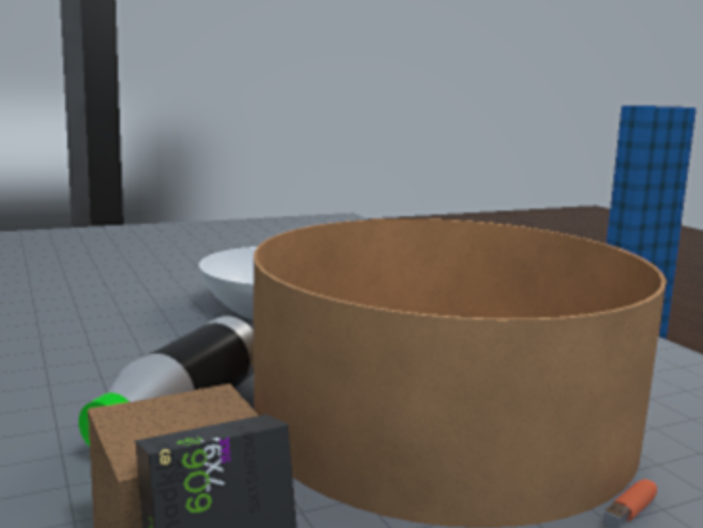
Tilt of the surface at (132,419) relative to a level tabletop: 0°
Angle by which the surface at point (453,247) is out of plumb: 0°
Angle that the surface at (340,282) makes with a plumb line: 1°
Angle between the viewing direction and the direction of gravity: 76°
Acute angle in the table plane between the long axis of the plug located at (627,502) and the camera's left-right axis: 46°
